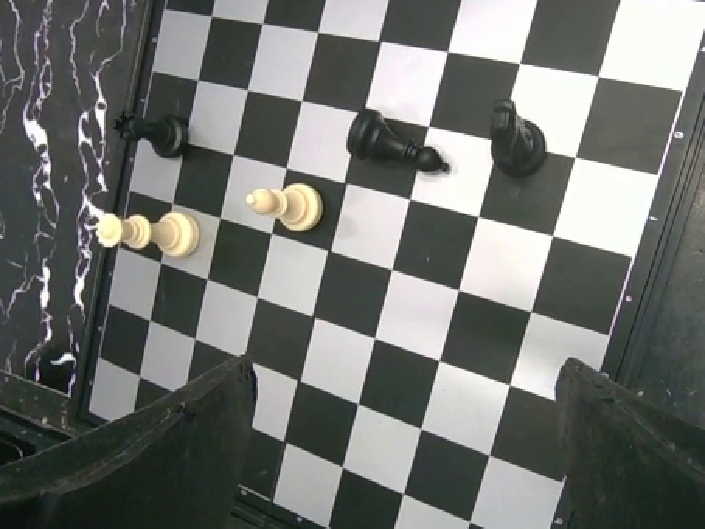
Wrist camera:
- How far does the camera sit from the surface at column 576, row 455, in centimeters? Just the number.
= 12.3
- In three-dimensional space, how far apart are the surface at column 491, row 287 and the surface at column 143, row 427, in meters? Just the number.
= 0.204
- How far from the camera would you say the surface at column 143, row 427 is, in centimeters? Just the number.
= 10.0
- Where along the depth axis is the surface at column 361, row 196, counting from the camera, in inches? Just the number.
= 12.1
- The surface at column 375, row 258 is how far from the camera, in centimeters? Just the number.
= 30.5
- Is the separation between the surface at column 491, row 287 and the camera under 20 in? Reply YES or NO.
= YES
